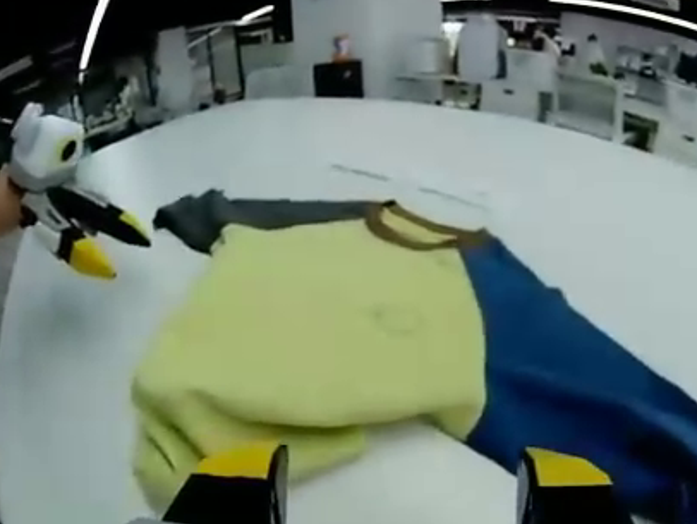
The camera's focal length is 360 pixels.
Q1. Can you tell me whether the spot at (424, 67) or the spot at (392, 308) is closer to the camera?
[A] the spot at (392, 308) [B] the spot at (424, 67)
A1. A

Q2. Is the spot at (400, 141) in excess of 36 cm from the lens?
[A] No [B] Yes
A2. B

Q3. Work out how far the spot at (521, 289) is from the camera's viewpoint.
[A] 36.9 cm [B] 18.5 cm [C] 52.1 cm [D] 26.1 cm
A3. D

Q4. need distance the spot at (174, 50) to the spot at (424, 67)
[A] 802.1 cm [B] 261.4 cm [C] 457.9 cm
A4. C

